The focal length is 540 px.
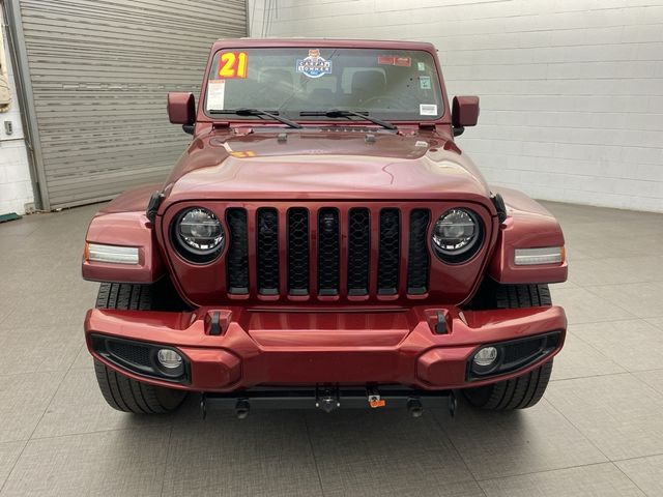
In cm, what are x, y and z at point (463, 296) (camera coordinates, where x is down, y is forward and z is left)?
(19, 214, -52)

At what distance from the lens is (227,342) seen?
189cm

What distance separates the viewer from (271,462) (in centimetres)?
238

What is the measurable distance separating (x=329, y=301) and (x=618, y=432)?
1622 mm

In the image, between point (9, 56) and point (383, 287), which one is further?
point (9, 56)

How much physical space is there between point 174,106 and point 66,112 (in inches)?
197

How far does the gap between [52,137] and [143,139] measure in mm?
1591

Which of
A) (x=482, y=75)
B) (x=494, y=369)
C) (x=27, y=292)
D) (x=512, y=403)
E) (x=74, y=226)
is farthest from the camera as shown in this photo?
(x=482, y=75)

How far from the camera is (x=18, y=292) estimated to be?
4.43 metres

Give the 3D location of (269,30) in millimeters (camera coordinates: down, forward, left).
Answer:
(-4100, 10227, 1159)

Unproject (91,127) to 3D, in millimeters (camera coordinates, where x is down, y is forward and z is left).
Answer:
(-1738, 7832, 3454)

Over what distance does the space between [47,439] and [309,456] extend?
122 cm

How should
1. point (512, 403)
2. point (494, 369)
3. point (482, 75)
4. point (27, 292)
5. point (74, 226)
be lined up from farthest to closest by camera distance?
point (482, 75), point (74, 226), point (27, 292), point (512, 403), point (494, 369)

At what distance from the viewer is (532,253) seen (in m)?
2.12

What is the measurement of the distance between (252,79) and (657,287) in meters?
3.78

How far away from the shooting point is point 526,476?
231cm

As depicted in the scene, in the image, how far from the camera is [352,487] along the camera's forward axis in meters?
2.24

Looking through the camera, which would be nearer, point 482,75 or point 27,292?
point 27,292

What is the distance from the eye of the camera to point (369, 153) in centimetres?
234

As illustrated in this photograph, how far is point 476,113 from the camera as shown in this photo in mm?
3318

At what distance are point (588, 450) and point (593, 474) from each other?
17cm

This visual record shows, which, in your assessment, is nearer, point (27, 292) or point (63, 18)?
point (27, 292)

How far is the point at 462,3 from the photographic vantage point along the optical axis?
8250 mm
